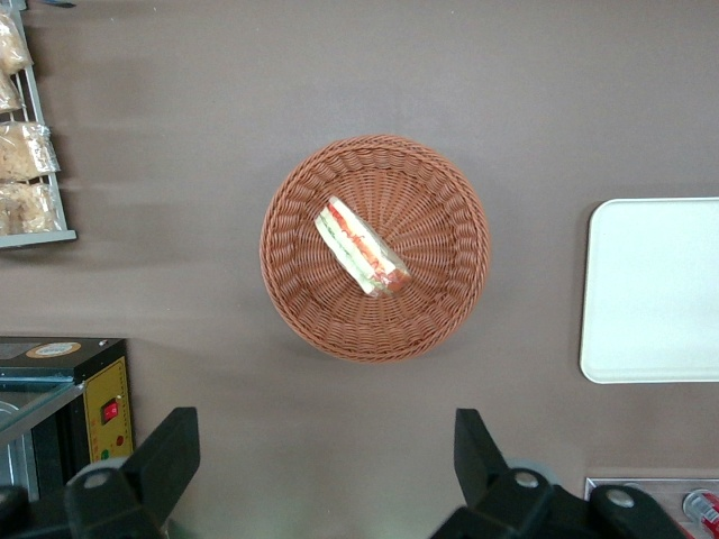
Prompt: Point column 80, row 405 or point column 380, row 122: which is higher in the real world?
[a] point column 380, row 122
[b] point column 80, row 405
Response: b

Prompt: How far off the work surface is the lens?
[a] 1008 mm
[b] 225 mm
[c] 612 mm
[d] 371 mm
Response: c

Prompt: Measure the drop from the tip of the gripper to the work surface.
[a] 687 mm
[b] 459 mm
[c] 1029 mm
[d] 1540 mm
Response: b

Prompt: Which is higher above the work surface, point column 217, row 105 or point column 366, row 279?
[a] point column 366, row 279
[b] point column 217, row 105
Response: a

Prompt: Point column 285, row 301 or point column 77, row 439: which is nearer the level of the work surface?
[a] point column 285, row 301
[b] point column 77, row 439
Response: a

